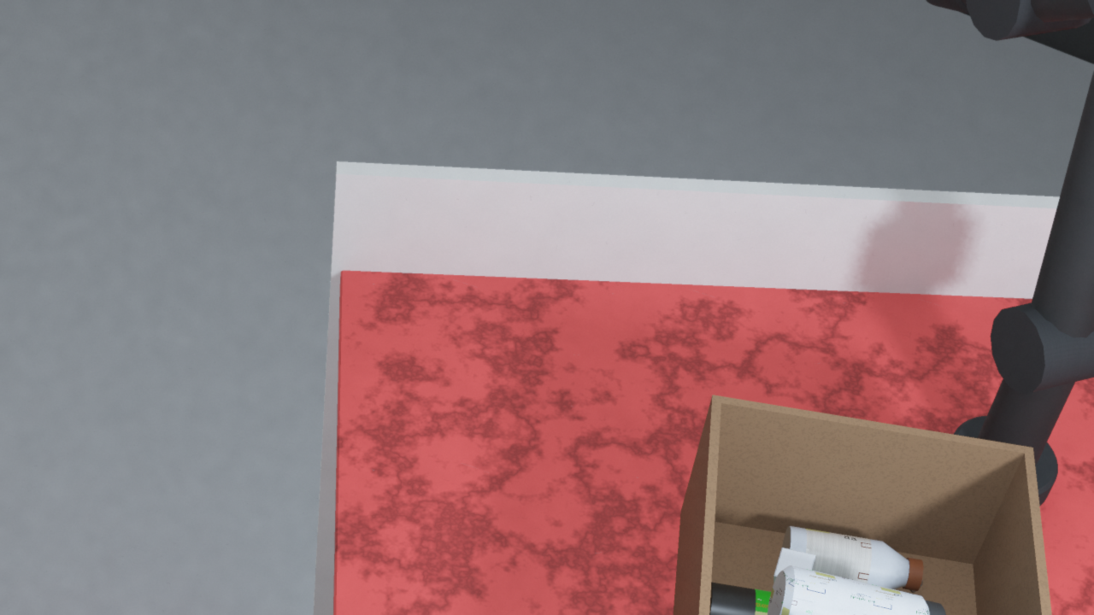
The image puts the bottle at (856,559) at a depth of 1.7 m.
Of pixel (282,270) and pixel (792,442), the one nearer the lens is pixel (792,442).
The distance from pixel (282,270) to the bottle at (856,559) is 1.6 m.
